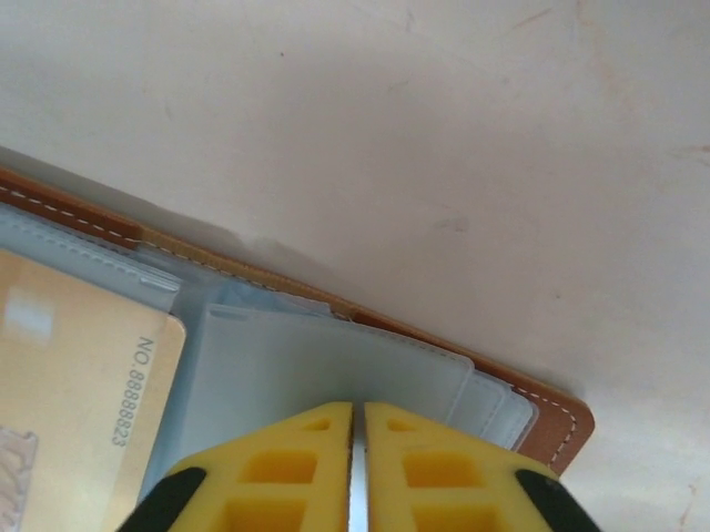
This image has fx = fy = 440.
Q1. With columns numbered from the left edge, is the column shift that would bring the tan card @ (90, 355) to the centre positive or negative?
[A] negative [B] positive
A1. [B]

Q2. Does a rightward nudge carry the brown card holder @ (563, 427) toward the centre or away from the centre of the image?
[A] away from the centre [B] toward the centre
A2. [A]

